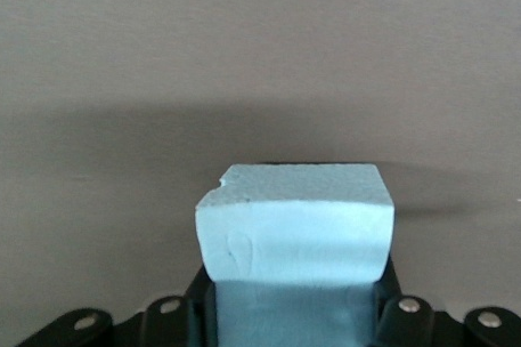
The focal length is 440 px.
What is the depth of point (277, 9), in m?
0.175
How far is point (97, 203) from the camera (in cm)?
19.6
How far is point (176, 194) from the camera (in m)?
0.194
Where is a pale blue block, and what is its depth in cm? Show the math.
Position in the image: (295, 236)
Opposite edges: (211, 277), (379, 277)
Apparent span = 379 - 211 = 168 px
True span ≈ 5.1 cm
Depth = focal length · true span / apparent span = 440 · 5.1 / 168 = 13.4 cm
